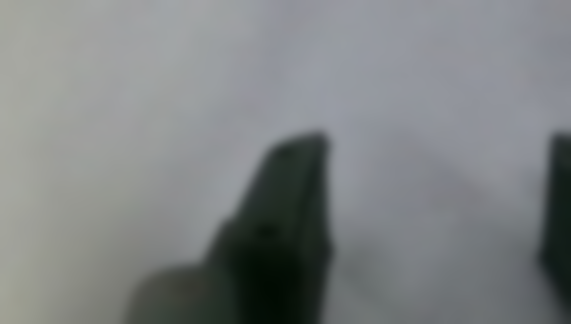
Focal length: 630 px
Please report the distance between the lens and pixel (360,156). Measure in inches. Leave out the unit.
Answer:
5.8
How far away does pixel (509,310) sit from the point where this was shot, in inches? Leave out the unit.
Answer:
4.8
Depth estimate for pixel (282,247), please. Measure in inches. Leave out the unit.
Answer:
2.9
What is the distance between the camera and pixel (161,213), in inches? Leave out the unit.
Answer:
6.2
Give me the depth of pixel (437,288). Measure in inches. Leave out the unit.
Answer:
5.1
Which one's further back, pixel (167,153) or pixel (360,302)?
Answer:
pixel (167,153)
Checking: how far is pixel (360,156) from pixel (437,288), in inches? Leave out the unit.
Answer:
1.4
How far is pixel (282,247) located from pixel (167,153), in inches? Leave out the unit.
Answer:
3.8
